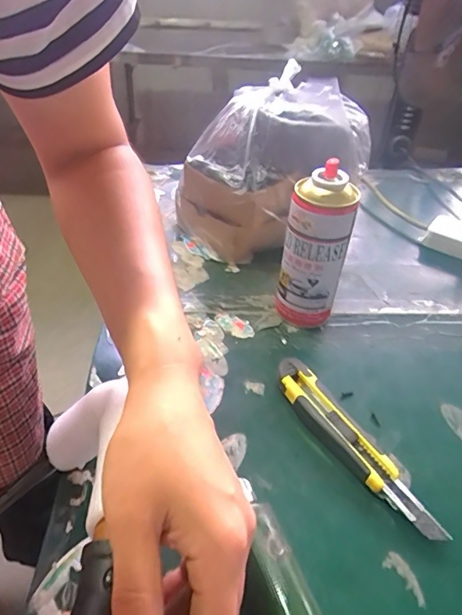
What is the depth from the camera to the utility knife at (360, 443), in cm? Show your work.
Edges: (279, 366), (445, 541)
Real size across the view ≈ 21.3 cm
Apparent size = √((445 - 279)² + (541 - 366)²) = 241 px
Focal length ≈ 440 px
Depth = focal length · real size / apparent size = 440 · 21.3 / 241 = 38.9 cm
